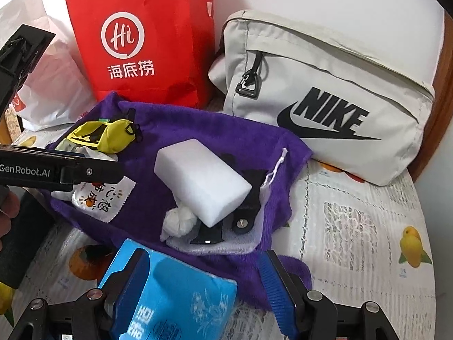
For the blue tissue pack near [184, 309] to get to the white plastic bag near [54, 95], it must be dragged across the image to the left.
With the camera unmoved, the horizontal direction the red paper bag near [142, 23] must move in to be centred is right.
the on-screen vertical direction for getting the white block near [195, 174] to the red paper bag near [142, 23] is up
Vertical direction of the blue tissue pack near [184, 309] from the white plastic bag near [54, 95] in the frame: down
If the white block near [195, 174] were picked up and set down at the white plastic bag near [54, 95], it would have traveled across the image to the left.
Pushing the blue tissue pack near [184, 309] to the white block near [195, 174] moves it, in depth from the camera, farther
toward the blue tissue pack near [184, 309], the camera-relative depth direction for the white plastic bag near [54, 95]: closer
